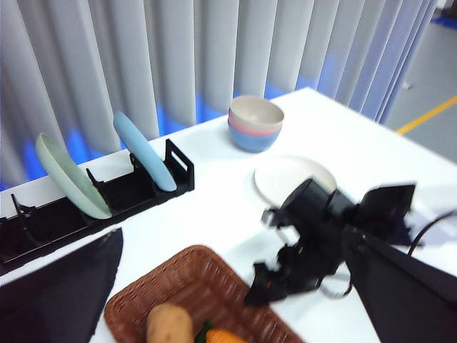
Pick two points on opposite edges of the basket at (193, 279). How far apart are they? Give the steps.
Real size ≈ 12.6 cm
Edge pixels: (204, 246), (204, 324)
Size in the image = 324 − 246 = 78 px
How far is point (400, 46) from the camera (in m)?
1.48
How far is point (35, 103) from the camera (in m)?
0.69
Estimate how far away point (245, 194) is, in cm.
79.3
